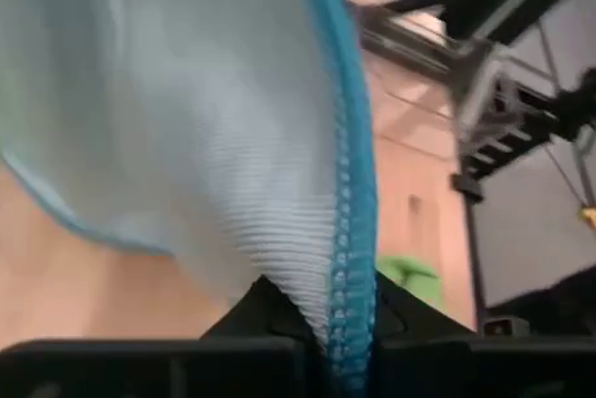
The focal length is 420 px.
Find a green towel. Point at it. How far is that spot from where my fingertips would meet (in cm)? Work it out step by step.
Where the fingertips would meet: pixel (313, 255), depth ≈ 11.0 cm
Green towel: pixel (404, 269), depth ≈ 46.4 cm
Forward = object depth - fingertip depth = 46.4 - 11.0 = 35.4 cm
Right of the fingertips ≈ 13.5 cm
Down from the fingertips ≈ 7.8 cm
Distance = √(forward² + right² + down²) = √(35.4² + 13.5² + 7.8²) = 38.7 cm
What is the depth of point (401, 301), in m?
0.069
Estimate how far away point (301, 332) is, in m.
0.061
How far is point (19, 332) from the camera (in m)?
0.323
